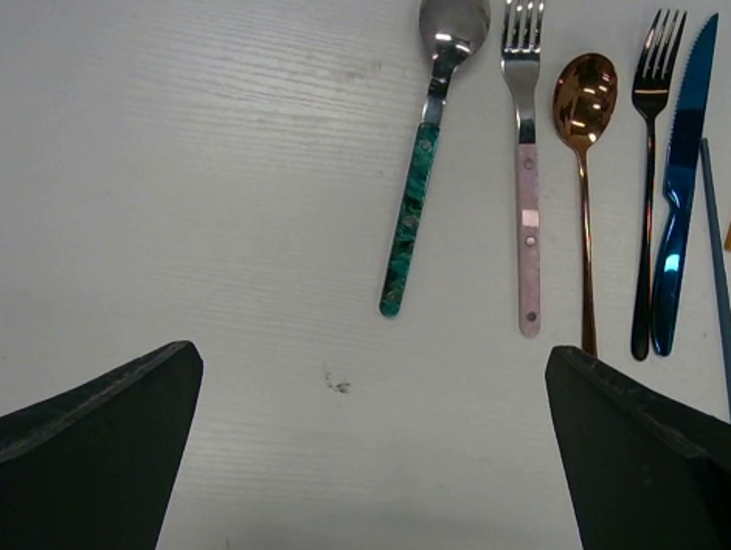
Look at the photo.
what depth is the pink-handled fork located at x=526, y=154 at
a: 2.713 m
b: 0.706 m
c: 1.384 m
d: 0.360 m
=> d
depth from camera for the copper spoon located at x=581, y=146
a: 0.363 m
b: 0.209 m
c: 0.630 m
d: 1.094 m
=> a
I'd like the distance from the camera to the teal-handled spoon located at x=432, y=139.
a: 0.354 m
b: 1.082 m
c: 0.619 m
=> a
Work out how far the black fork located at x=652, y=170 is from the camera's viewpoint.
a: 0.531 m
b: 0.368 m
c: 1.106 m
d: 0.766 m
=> b
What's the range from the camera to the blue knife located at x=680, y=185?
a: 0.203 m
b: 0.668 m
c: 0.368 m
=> c
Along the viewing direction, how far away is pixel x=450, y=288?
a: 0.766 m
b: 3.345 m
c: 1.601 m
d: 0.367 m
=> d
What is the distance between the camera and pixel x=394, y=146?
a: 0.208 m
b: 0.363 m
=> b
